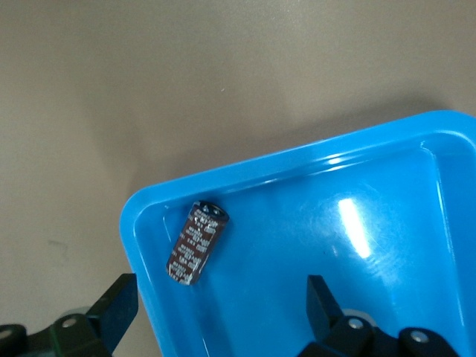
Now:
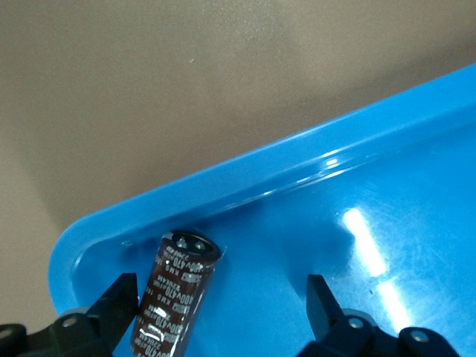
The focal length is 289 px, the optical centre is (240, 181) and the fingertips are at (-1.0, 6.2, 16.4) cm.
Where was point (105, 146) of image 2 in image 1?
[157, 141]
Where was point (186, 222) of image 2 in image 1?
[209, 196]
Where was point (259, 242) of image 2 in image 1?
[255, 213]
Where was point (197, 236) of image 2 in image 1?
[215, 205]
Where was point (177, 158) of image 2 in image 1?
[206, 153]
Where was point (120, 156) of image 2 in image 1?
[167, 149]
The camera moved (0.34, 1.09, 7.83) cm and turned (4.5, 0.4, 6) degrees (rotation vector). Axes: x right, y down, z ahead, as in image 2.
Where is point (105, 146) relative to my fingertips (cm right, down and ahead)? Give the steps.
Same point in image 1: (157, 141)
Lens distortion: small
Corrected for the turn = (157, 141) rotated by (-4.5, -0.4, -6) degrees = (153, 173)
Shift in x = 153 - 105 = 48 px
Pixels from centre = 153 - 240 = -87 px
Depth = (focal length * move right - pixels from centre * move ahead) / shift = (289 * 0.34 - (-87) * 7.83) / 48 = (98.26 - (-681.21)) / 48 = 779.47 / 48 = 16.2 cm
Right of the camera = (x - centre x) * depth / focal length = (105 - 240) * 16.2 / 289 = -7.6 cm
Down from the camera = (y - centre y) * depth / focal length = (146 - 181) * 16.2 / 289 = -2.0 cm
Offset = (right, down, depth) - fingertips = (-7.6, -2.0, 16.2) - (-1.0, 6.2, 16.4) = (-6.6, -8.2, -0.2) cm
Is that point where the fingertips would close? no
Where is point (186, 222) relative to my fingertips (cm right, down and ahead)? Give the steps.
Same point in image 1: (209, 196)
Lens distortion: small
Corrected for the turn = (209, 196) rotated by (-4.5, -0.4, -6) degrees = (210, 222)
Shift in x = 210 - 186 = 24 px
Pixels from centre = 210 - 240 = -30 px
Depth = (focal length * move right - pixels from centre * move ahead) / shift = (289 * 0.34 - (-30) * 7.83) / 24 = (98.26 - (-234.9)) / 24 = 333.16 / 24 = 13.9 cm
Right of the camera = (x - centre x) * depth / focal length = (186 - 240) * 13.9 / 289 = -2.6 cm
Down from the camera = (y - centre y) * depth / focal length = (222 - 181) * 13.9 / 289 = 2.0 cm
Offset = (right, down, depth) - fingertips = (-2.6, 2.0, 13.9) - (-1.0, 6.2, 16.4) = (-1.6, -4.2, -2.5) cm
Is that point where the fingertips would close? no
